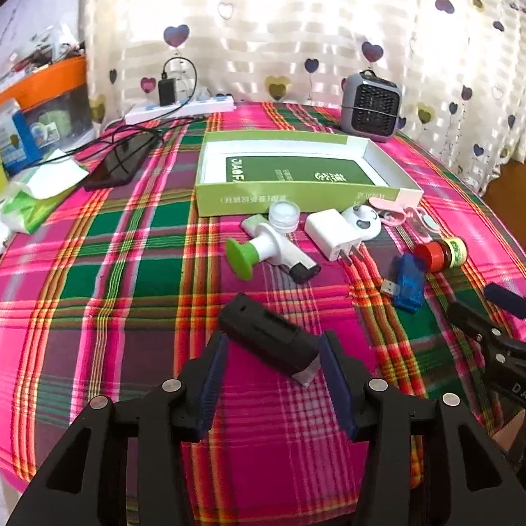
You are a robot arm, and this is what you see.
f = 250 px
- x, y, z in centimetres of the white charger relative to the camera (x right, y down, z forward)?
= 4.8, -2.9, 19.4
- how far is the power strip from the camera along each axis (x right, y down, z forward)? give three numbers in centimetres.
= -11.6, -36.5, 45.8
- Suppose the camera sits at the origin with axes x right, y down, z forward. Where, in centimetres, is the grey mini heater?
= 18.0, -31.1, 35.3
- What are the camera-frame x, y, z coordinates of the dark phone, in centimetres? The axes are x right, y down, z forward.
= -20.7, -15.8, 28.9
